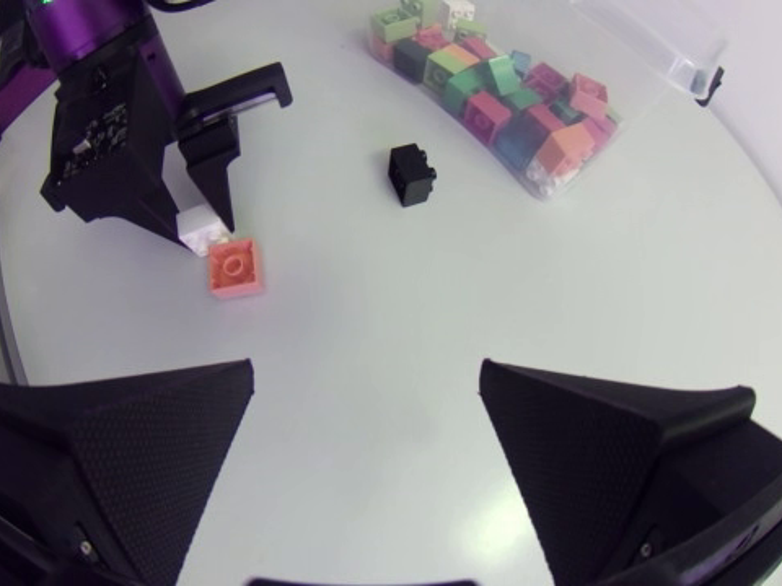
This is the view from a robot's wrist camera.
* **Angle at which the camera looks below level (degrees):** 73
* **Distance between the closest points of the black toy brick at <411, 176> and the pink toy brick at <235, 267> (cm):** 10
